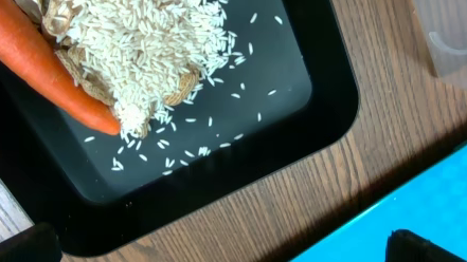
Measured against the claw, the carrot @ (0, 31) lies left.
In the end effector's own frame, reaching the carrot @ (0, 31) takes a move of 4.2 inches to the left, 1.6 inches up and 3.7 inches forward.
